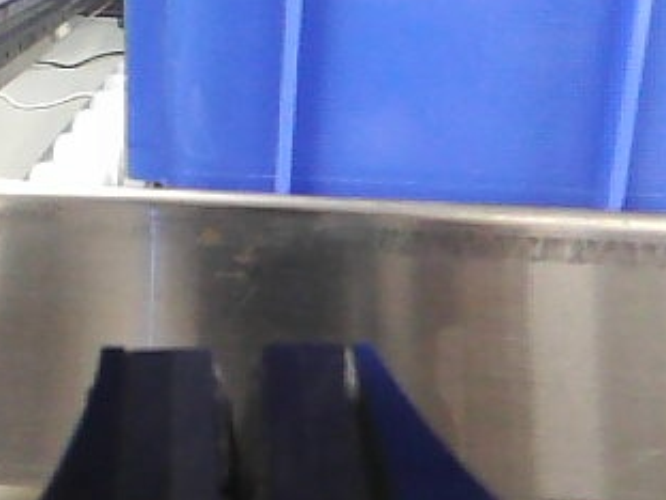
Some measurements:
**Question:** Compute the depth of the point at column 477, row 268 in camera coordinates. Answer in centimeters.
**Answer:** 22.9

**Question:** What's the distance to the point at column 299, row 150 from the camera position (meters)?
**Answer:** 0.235

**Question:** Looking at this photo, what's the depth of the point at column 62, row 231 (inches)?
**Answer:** 8.6

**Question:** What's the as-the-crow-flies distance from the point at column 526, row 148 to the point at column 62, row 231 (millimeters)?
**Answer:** 103

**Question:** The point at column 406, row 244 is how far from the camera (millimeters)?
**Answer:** 226

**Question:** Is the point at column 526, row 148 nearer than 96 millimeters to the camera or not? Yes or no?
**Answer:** No.

